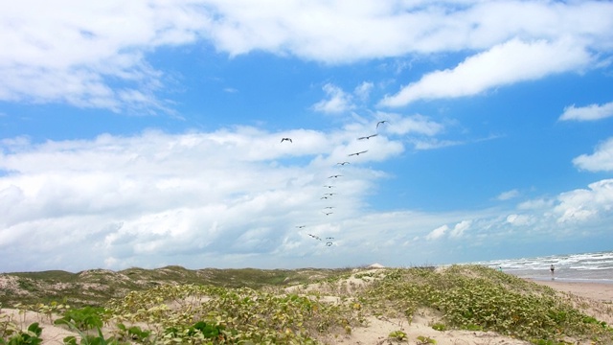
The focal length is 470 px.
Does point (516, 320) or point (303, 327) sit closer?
point (303, 327)

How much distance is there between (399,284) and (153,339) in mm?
13894

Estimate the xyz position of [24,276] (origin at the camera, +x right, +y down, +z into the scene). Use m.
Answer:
(-26.20, 9.65, 43.56)

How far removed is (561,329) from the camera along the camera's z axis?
54.3 ft

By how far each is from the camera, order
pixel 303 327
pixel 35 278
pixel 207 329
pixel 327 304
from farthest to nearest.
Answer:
1. pixel 35 278
2. pixel 327 304
3. pixel 303 327
4. pixel 207 329

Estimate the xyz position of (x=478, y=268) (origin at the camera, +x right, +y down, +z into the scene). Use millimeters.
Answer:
(12418, 6953, 33875)

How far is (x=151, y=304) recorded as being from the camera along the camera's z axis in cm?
1305

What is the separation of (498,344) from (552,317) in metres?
5.59

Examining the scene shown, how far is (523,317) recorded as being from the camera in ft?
53.0

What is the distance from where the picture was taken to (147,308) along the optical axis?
41.5 feet

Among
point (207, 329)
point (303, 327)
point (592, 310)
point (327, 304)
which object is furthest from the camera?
point (592, 310)

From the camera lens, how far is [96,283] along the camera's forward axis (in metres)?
41.8

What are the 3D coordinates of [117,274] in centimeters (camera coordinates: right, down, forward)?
(-1907, 1028, 4728)

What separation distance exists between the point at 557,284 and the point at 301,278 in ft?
92.4

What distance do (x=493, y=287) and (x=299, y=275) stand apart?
1687 inches

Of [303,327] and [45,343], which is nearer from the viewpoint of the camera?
[45,343]

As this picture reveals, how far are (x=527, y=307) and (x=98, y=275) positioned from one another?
40571 millimetres

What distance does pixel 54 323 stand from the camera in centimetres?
901

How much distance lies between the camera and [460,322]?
15.9m

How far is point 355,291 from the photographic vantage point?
2381 centimetres

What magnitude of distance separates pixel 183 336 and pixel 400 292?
35.5 feet

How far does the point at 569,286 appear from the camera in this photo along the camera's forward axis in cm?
4675
